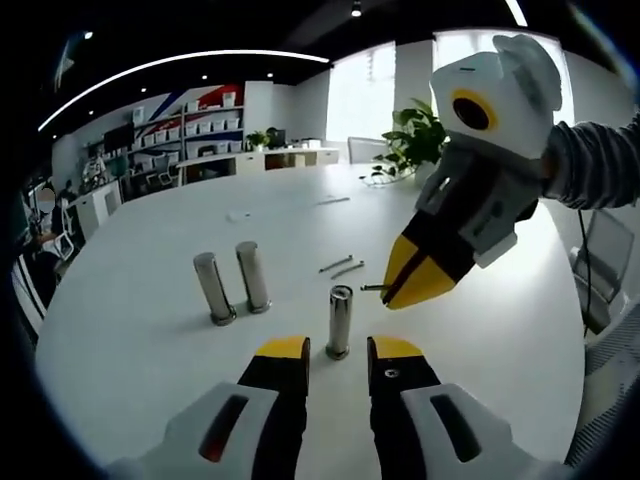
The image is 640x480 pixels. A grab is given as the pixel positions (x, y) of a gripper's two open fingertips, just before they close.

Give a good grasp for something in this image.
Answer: [[322, 341], [354, 312]]

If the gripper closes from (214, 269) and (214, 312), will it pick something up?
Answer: Yes

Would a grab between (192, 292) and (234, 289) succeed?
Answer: Yes

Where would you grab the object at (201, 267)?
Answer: [[191, 291], [234, 290]]

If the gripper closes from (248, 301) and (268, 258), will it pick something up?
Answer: Yes

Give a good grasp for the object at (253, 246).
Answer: [[243, 299], [265, 260]]

